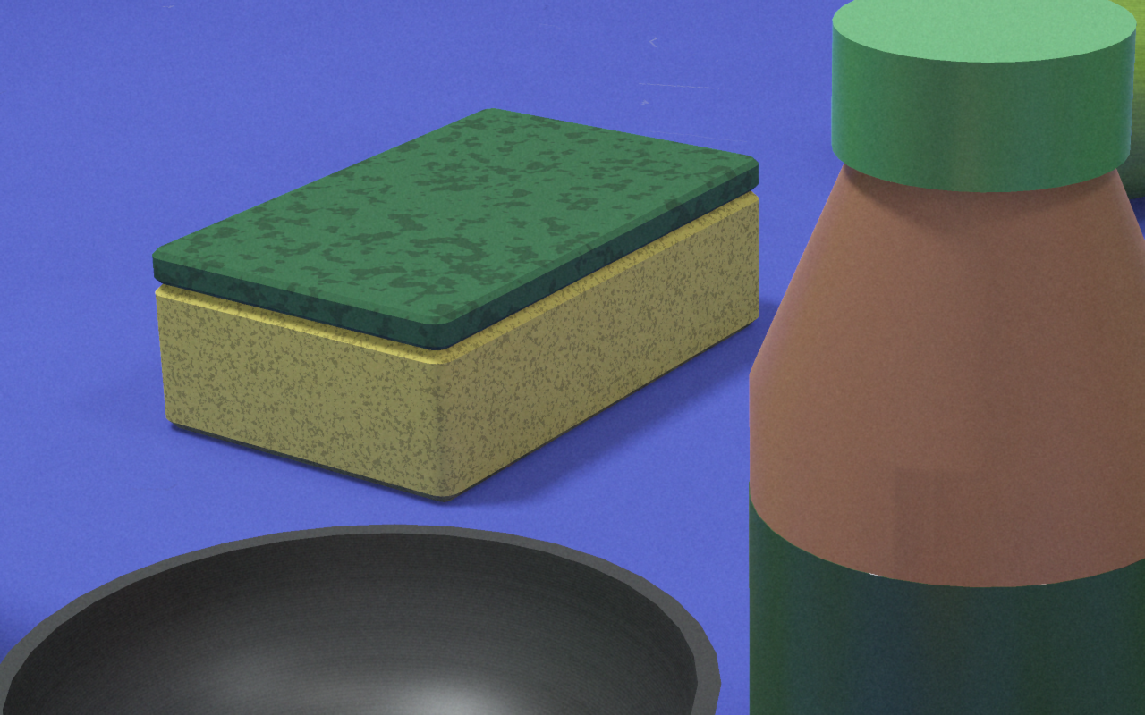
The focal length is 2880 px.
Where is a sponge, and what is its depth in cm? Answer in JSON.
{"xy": [457, 298], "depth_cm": 47.9}
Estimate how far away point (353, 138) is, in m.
0.68
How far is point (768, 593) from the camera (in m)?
0.30
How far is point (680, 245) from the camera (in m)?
0.53
